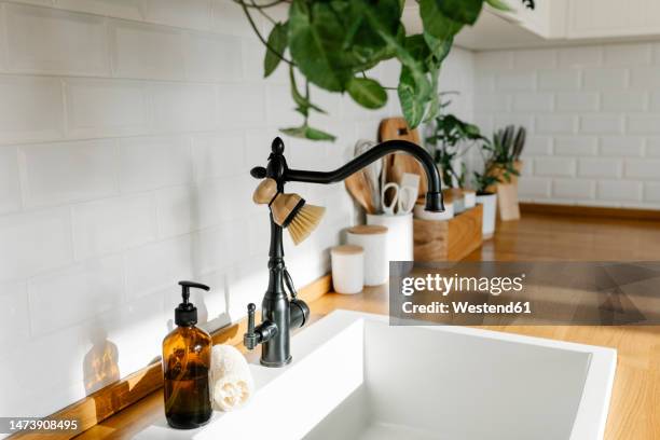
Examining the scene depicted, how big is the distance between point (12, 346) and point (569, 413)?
2.58ft

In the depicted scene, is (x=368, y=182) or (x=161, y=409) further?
(x=368, y=182)

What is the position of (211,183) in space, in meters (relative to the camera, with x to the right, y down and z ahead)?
(-0.19, -0.06, 1.09)

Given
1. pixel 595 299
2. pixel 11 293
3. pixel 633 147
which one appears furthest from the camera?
pixel 633 147

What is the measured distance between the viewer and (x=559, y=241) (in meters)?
2.02

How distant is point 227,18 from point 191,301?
463mm

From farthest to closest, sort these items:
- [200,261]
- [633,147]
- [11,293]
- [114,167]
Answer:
[633,147] > [200,261] > [114,167] > [11,293]

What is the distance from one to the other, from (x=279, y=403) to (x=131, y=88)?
1.58ft

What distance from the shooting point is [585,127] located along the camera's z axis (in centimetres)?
243

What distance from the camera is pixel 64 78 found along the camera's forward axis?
31.4 inches

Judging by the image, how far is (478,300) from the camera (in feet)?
4.60

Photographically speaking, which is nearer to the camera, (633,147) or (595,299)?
(595,299)

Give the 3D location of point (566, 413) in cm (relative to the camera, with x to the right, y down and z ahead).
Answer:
(36, 30, 103)

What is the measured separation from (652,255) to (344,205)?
890mm

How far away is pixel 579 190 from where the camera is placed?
2475 mm

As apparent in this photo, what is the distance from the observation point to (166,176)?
983 millimetres

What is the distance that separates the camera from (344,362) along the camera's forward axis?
3.71ft

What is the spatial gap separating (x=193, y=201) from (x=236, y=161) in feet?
0.45

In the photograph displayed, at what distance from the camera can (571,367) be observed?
3.40 feet

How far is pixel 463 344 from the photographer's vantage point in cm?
110

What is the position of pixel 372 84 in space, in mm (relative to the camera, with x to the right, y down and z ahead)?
(32, -102, 508)

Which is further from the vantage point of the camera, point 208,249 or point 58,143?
point 208,249

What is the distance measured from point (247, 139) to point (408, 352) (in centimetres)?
46
